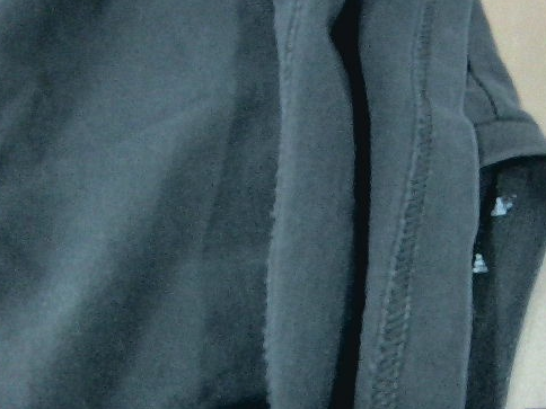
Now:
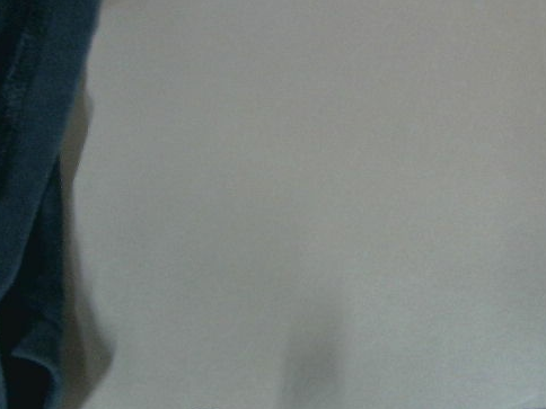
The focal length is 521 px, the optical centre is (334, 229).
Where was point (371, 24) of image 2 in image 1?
out of view
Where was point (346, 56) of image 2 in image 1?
out of view
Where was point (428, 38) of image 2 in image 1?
out of view
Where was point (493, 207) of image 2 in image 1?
out of view
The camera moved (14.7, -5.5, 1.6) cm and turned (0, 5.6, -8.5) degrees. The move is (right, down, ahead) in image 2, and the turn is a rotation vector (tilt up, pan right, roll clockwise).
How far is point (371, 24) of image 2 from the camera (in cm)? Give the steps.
Same point in image 1: out of view, so can't triangulate
Depth ≈ 23.1 cm
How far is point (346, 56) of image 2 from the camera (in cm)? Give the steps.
Same point in image 1: out of view, so can't triangulate
Depth ≈ 22.6 cm
